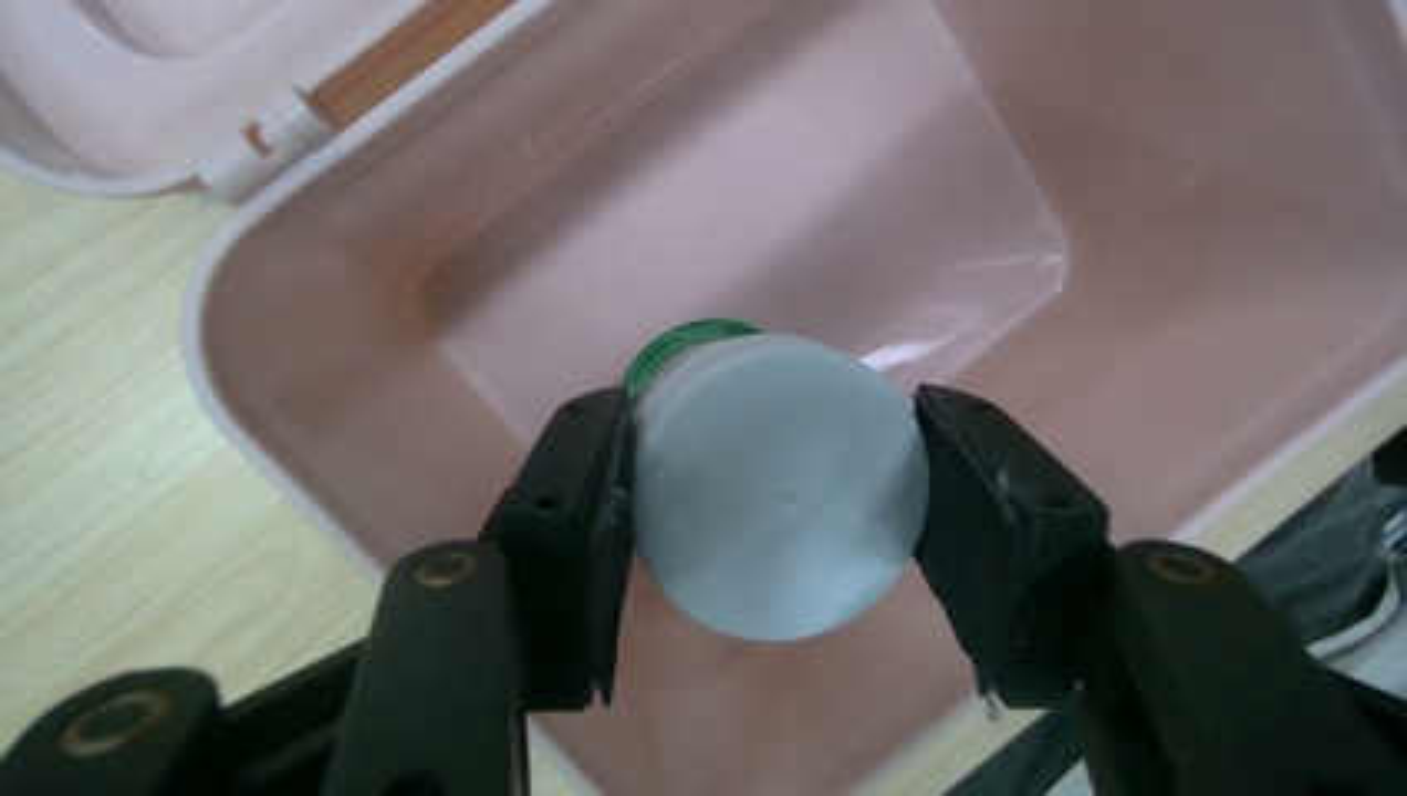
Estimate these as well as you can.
**Question:** How wide is the small round container at x=778, y=439, so I know how far to open the claw?
**Answer:** That'd be about 4.0 cm.

**Question:** Where along the depth axis is the small round container at x=778, y=439, counting from the camera?
**Answer:** 9.4 cm, roughly.

